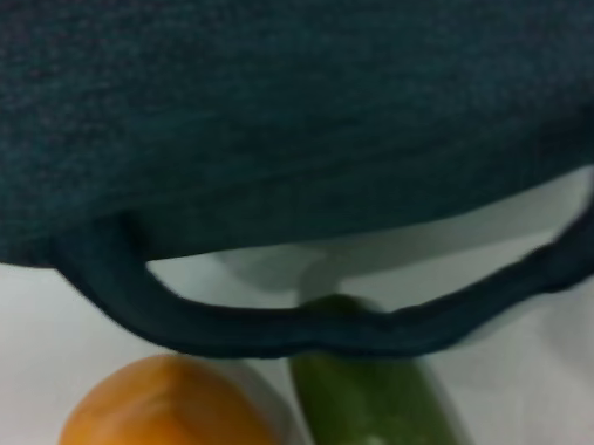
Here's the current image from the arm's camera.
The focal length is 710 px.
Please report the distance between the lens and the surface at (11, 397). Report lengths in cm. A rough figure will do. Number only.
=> 29
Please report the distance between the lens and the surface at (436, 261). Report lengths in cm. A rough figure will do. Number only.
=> 28
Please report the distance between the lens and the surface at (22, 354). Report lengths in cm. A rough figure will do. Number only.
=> 30
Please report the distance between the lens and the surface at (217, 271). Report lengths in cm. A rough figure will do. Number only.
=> 29
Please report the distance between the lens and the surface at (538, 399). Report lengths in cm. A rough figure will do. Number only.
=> 25
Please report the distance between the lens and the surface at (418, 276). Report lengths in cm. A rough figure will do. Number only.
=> 28
